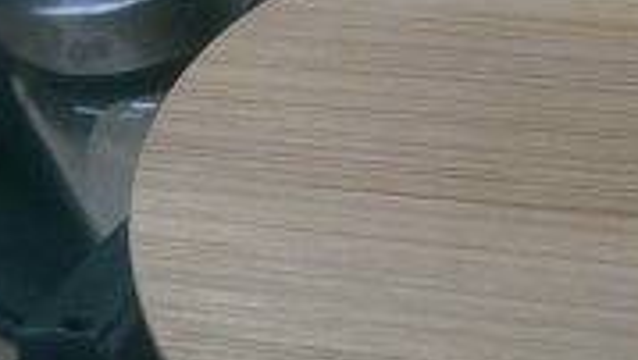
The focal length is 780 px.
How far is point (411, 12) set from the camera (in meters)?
0.084

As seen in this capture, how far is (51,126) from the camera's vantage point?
16.3 cm

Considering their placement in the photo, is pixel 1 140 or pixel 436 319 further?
pixel 1 140

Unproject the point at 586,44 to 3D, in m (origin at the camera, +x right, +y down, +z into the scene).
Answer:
(0.028, -0.014, 0.079)

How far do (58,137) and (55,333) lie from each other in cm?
10.1

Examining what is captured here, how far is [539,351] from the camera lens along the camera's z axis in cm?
5.9

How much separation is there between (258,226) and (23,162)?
0.209 metres

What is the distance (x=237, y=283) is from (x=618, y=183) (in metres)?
0.035

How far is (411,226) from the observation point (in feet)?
0.220

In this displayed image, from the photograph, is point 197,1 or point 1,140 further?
point 1,140

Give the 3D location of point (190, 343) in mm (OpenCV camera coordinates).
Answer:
(-10, 13, 62)

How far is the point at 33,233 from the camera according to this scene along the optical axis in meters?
0.238

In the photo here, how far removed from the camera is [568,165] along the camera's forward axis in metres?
0.069

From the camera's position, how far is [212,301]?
65 millimetres

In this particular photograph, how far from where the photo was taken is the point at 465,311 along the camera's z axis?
0.202ft

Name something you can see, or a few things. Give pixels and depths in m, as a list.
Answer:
- round wooden lid (515,244): 0.065 m

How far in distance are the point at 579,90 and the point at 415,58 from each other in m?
0.017
